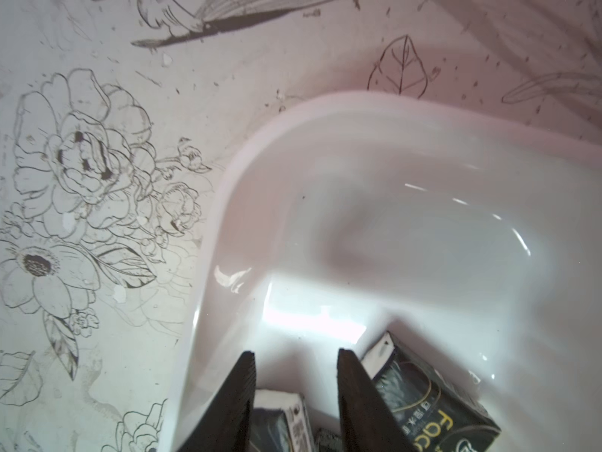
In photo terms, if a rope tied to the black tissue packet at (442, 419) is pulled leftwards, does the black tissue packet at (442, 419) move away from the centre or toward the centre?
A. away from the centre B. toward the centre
B.
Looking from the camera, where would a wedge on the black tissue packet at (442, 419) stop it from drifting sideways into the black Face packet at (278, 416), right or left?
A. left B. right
A.
